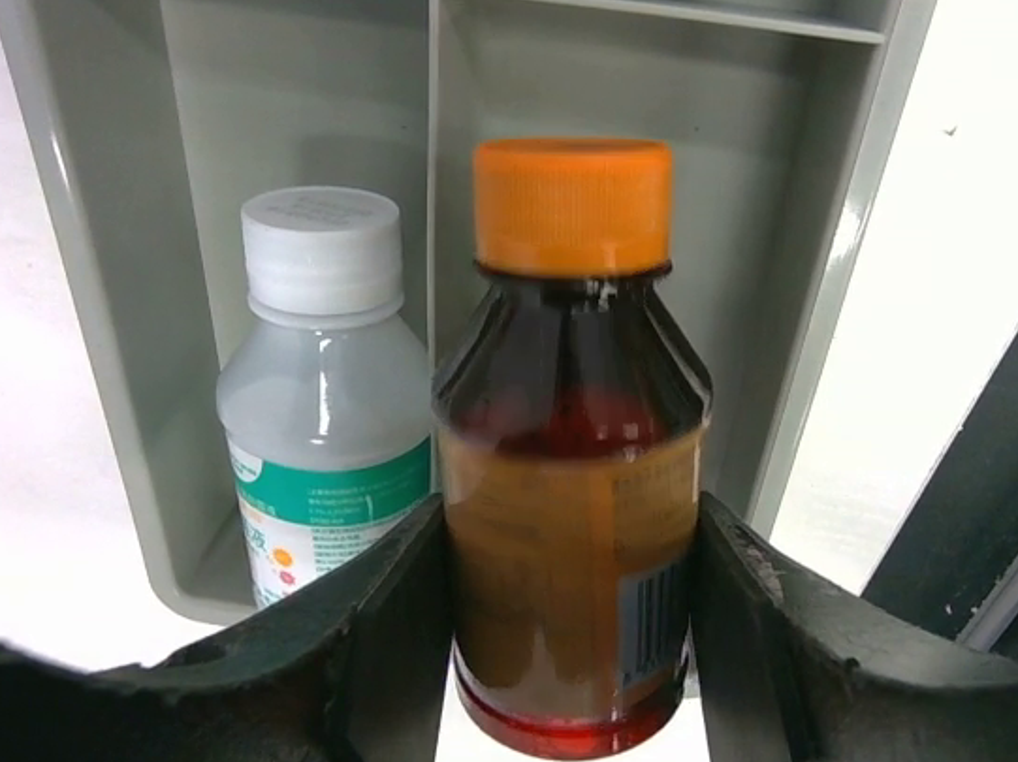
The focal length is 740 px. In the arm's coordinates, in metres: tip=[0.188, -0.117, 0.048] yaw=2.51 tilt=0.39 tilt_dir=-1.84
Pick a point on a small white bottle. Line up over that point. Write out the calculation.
Small white bottle: pixel (326, 386)
Where the gripper would land: (569, 503)
Gap right in the image ≈ -0.046 m
Gap up in the image ≈ 0.026 m
Image right, in the arm's axes = (cos(yaw), sin(yaw)) = (cos(2.51), sin(2.51)) = (-0.807, 0.590)
Image up, in the arm's axes = (-sin(yaw), cos(yaw)) = (-0.590, -0.807)
Move = gap right × image right + gap up × image up = -0.046 × (-0.807, 0.590) + 0.026 × (-0.590, -0.807) = (0.022, -0.048) m
Goal = tip + move = (0.188, -0.117) + (0.022, -0.048) = (0.210, -0.165) m
Length of the move = √(0.022² + (-0.048)²) = 0.053 m
Lined up to begin with (within 0.02 m)? 0.053 ≥ 0.02, so no
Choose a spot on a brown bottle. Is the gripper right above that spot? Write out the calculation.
Brown bottle: pixel (572, 399)
Where the gripper would land: (569, 503)
Gap right in the image ≈ 0.006 m
Gap up in the image ≈ 0.041 m
Image right, in the arm's axes = (cos(yaw), sin(yaw)) = (cos(2.51), sin(2.51)) = (-0.807, 0.590)
Image up, in the arm's axes = (-sin(yaw), cos(yaw)) = (-0.590, -0.807)
Move = gap right × image right + gap up × image up = 0.006 × (-0.807, 0.590) + 0.041 × (-0.590, -0.807) = (-0.029, -0.030) m
Goal = tip + move = (0.188, -0.117) + (-0.029, -0.030) = (0.159, -0.147) m
Length of the move = √((-0.029)² + (-0.030)²) = 0.042 m
Lined up (within 0.02 m)? 0.042 ≥ 0.02, so no
